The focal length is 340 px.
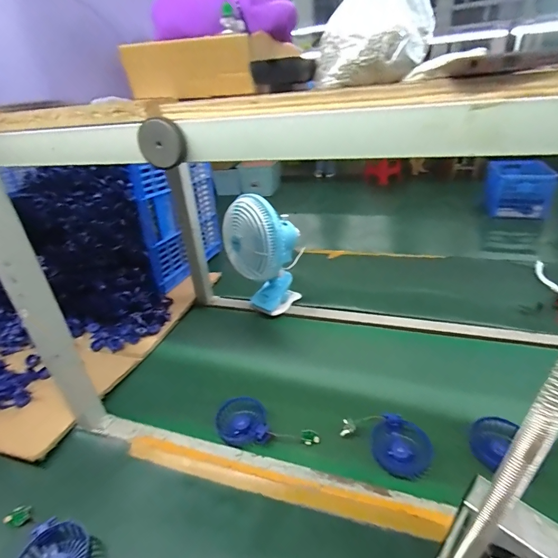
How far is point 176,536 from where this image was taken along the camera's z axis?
18.59 inches

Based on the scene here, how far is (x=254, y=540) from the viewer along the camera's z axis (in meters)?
0.457

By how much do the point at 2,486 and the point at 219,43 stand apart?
701 millimetres

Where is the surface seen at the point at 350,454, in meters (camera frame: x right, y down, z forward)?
(0.115, 0.285, 0.557)

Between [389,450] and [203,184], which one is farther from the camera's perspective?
[203,184]

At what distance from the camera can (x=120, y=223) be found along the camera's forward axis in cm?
95.3

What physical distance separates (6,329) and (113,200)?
42.9cm

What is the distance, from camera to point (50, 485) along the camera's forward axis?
0.538 metres

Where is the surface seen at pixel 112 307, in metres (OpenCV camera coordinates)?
(-0.428, 0.074, 0.880)

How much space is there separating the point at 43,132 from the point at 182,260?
72.0 cm

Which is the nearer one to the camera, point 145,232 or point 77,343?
point 77,343

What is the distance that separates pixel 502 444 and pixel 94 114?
70.9cm

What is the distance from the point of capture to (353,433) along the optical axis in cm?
57.8

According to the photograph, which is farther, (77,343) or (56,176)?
(56,176)

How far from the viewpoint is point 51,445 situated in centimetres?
58.7

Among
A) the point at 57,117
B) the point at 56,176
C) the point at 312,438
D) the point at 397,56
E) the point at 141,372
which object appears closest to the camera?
the point at 397,56

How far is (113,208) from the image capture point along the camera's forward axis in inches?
38.91

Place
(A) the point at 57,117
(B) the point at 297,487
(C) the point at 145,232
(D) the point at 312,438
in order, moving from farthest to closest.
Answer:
(C) the point at 145,232
(D) the point at 312,438
(B) the point at 297,487
(A) the point at 57,117

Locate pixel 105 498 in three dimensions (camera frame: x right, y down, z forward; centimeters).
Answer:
(-26.1, 33.1, 51.7)

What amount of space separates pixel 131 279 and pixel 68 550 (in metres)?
0.606

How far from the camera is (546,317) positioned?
779 millimetres

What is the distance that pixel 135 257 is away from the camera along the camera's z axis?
0.937 meters

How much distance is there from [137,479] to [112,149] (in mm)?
486
